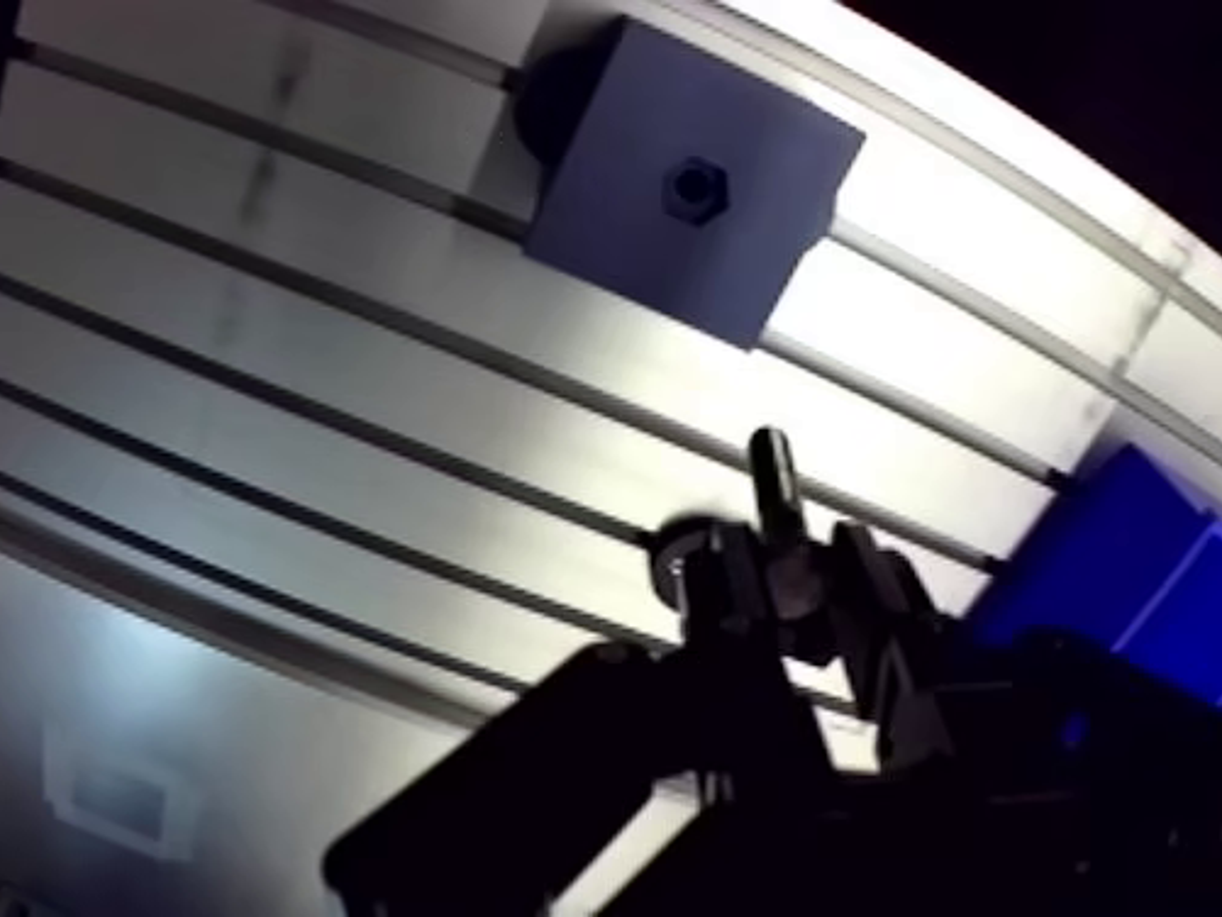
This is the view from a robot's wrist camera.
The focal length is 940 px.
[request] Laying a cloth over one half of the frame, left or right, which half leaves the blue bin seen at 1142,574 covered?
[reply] Right
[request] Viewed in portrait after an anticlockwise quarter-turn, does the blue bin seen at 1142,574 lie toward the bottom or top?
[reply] Top
